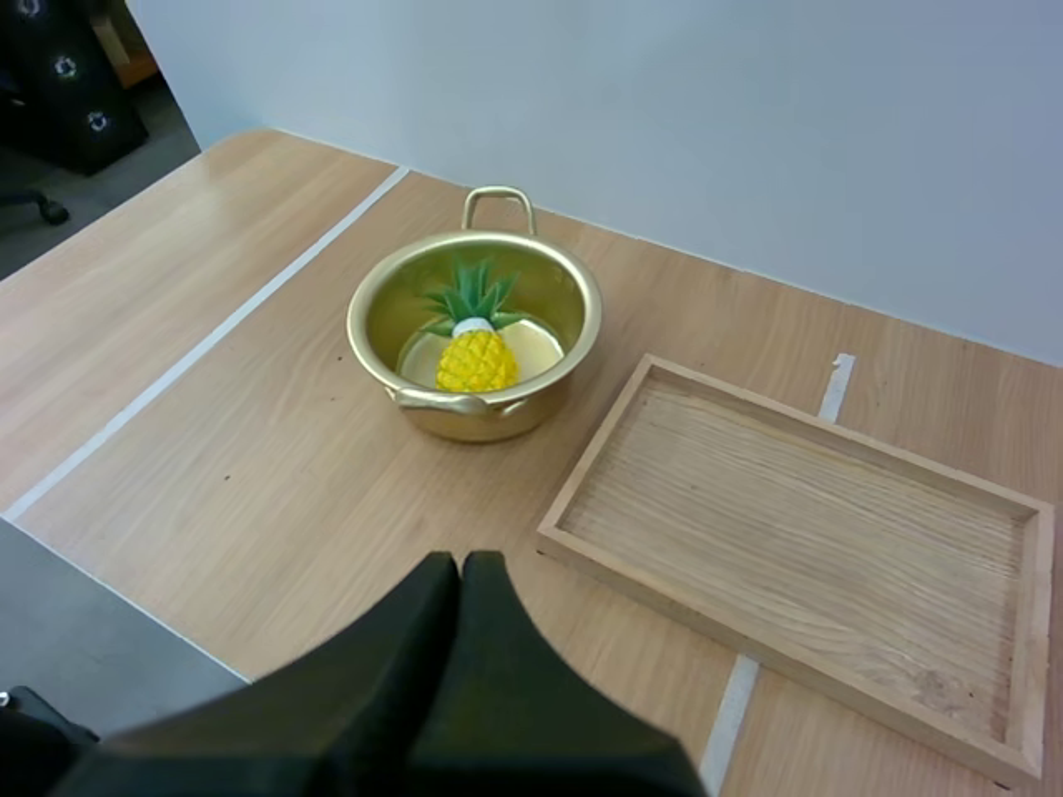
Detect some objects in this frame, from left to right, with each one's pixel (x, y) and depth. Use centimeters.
- gold metal pot: [387, 309]; 45.7 cm
- yellow toy pineapple: [475, 359]; 41.2 cm
- wooden tray: [911, 591]; 36.0 cm

